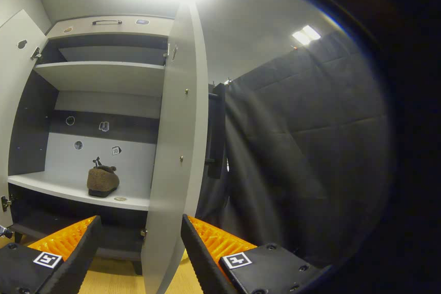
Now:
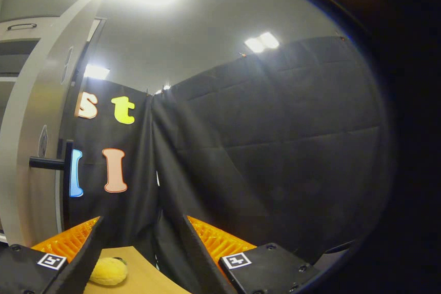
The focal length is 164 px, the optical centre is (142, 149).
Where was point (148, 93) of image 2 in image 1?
[215, 85]
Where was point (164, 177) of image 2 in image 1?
[234, 162]
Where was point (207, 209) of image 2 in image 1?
[273, 193]
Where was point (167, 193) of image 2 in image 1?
[236, 178]
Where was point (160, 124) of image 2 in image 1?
[230, 113]
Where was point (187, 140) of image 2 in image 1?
[257, 127]
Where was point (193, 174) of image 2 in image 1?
[262, 159]
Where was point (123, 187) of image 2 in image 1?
hidden
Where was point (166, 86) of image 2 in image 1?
[232, 78]
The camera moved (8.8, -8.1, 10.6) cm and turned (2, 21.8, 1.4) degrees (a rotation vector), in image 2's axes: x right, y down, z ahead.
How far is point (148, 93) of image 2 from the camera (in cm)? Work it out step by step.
Same point in image 1: (215, 85)
Lens distortion: too large to triangulate
Depth ≈ 143.5 cm
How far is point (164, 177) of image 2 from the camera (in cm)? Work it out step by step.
Same point in image 1: (234, 162)
Lens distortion: too large to triangulate
Depth ≈ 113.4 cm
